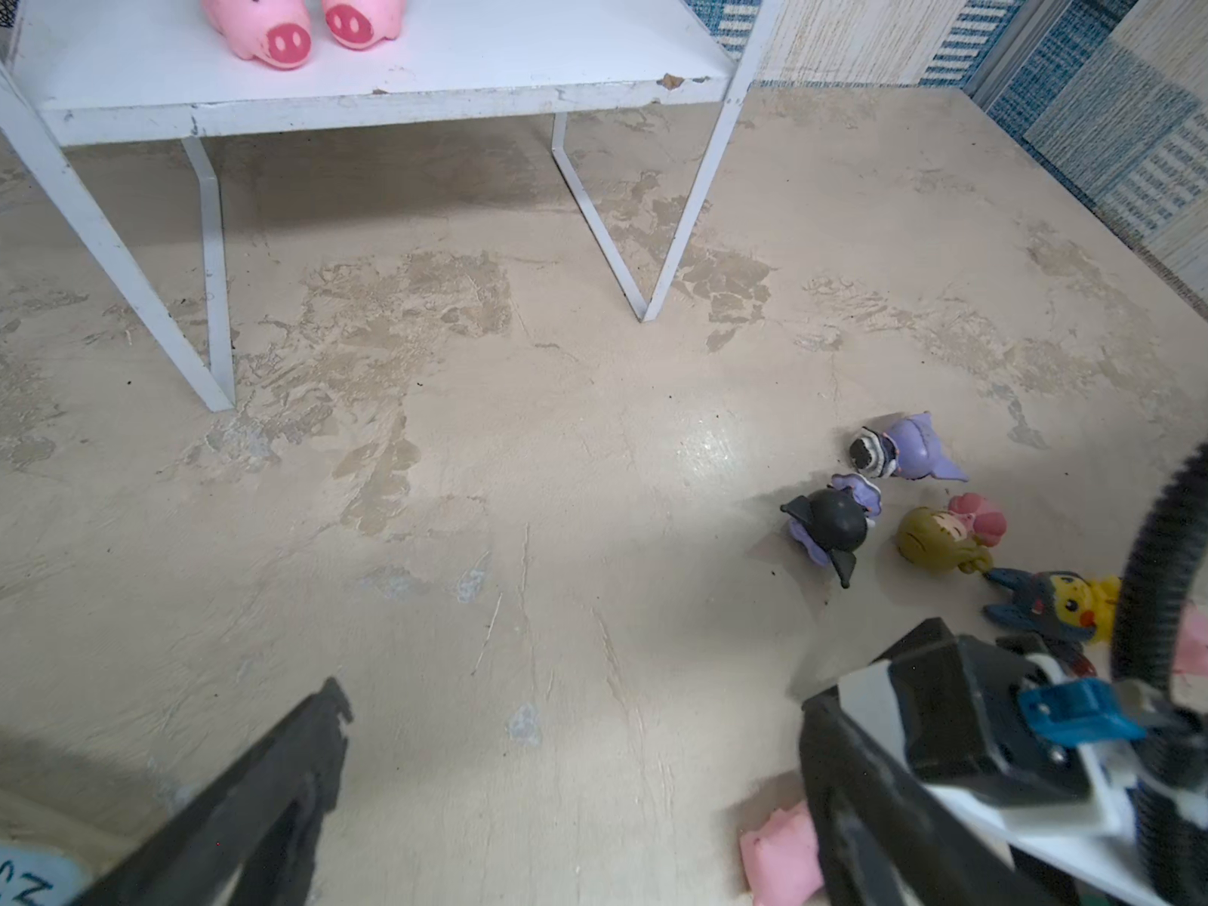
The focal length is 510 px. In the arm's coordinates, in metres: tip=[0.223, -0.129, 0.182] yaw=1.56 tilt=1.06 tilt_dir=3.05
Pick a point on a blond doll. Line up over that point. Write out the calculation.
Blond doll: at (946, 533)
Where the gripper would land: (511, 772)
Offset right in the picture ≈ 0.243 m
Offset up in the picture ≈ 0.108 m
Picture right, in the arm's axes = (cos(yaw), sin(yaw)) = (cos(1.56), sin(1.56)) = (0.011, 1.000)
Picture up, in the arm's axes = (-sin(yaw), cos(yaw)) = (-1.000, 0.011)
Move = offset right · picture right + offset up · picture up = 0.243 · (0.011, 1.000) + 0.108 · (-1.000, 0.011) = (-0.105, 0.244) m
New position = tip + move = (0.223, -0.129) + (-0.105, 0.244) = (0.118, 0.115) m
Length of the move = √((-0.105)² + 0.244²) = 0.266 m
Lined up before moving (within 0.02 m)? 0.266 ≥ 0.02, so no
